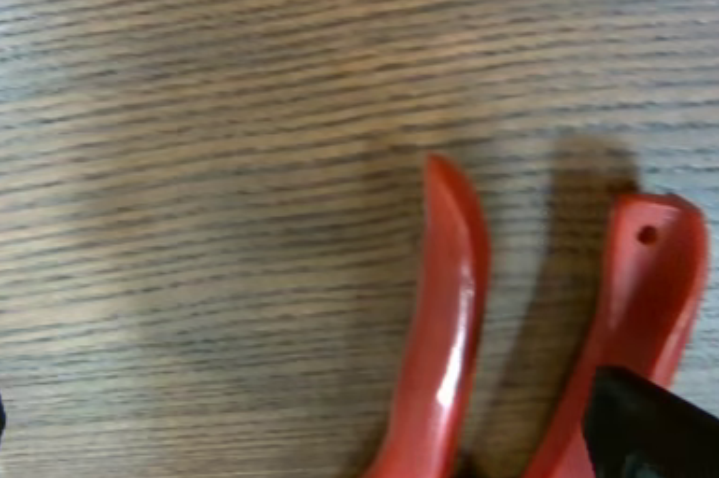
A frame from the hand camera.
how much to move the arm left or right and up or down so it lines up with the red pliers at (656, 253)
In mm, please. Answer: right 61 mm, then up 17 mm
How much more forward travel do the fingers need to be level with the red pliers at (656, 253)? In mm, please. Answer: about 14 mm
